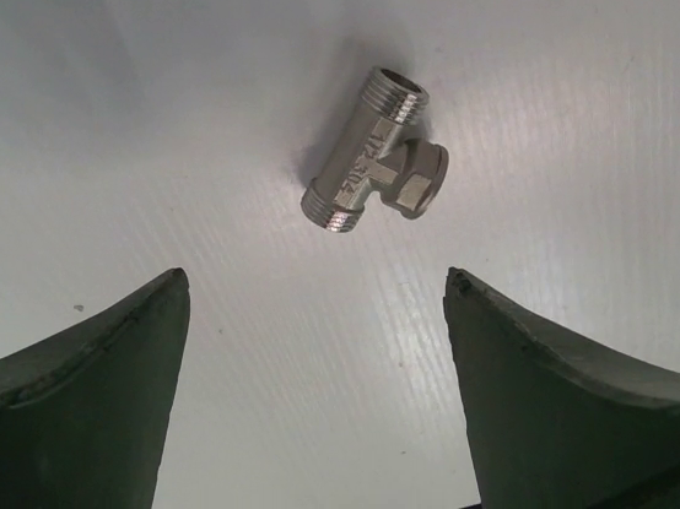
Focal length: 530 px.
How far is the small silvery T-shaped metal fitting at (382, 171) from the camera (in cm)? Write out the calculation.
Real size ≈ 5.1 cm
Edge pixels: (351, 230), (426, 92)
Size in pixels = √((426 - 351)² + (230 - 92)²) = 157 px
Depth = focal length × real size / size in pixels = 530 × 5.1 / 157 = 17.2 cm
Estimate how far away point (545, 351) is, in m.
0.09
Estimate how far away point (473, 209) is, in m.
0.19
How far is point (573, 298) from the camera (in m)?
0.22
